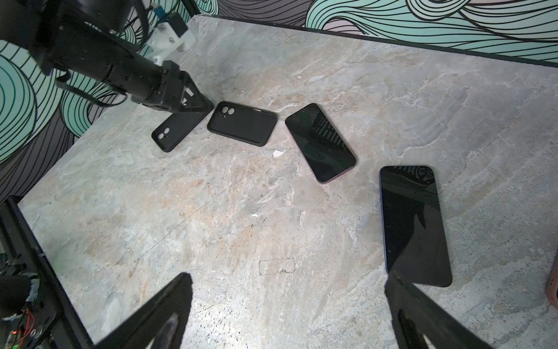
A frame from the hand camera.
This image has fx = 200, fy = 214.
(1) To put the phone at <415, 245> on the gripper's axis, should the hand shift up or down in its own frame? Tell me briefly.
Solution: Move the gripper down.
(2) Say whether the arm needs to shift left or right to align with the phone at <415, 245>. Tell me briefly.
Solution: The phone at <415, 245> lies to the gripper's right.
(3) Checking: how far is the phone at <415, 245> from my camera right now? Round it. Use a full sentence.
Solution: The camera is separated from the phone at <415, 245> by 10 in.
